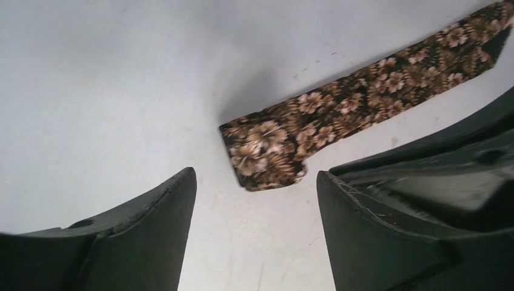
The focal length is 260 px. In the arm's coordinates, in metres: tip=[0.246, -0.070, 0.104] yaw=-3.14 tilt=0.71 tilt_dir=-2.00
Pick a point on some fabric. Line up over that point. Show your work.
Fabric: pixel (275, 136)
Where the gripper would land: (224, 146)
Error right in the picture ≈ 0.034 m
Error up in the picture ≈ 0.011 m
Picture right, in the arm's axes = (cos(yaw), sin(yaw)) = (cos(-3.14), sin(-3.14)) = (-1.000, -0.002)
Picture up, in the arm's axes = (-sin(yaw), cos(yaw)) = (0.002, -1.000)
Move = error right × picture right + error up × picture up = 0.034 × (-1.000, -0.002) + 0.011 × (0.002, -1.000) = (-0.034, -0.011) m
Goal = tip + move = (0.246, -0.070) + (-0.034, -0.011) = (0.212, -0.081) m
Distance to move = √((-0.034)² + (-0.011)²) = 0.036 m
Lined up already (within 0.02 m)? 0.036 ≥ 0.02, so no
